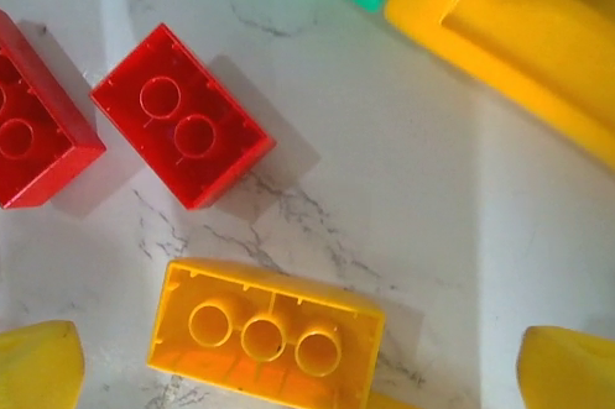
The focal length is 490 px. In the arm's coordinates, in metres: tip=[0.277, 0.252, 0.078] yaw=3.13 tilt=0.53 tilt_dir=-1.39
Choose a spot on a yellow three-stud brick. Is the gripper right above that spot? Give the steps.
Yellow three-stud brick: at (265, 337)
Going straight down, the gripper lands at: (321, 302)
Error right in the picture ≈ -0.016 m
Error up in the picture ≈ -0.010 m
Picture right, in the arm's axes = (cos(yaw), sin(yaw)) = (cos(3.13), sin(3.13)) = (-1.000, 0.012)
Picture up, in the arm's axes = (-sin(yaw), cos(yaw)) = (-0.012, -1.000)
Move = error right × picture right + error up × picture up = -0.016 × (-1.000, 0.012) + (-0.010) × (-0.012, -1.000) = (0.016, 0.010) m
Target = tip + move = (0.277, 0.252) + (0.016, 0.010) = (0.293, 0.262) m
Distance to move = √(0.016² + 0.010²) = 0.019 m
Lined up (within 0.02 m)? 0.019 < 0.02, so yes
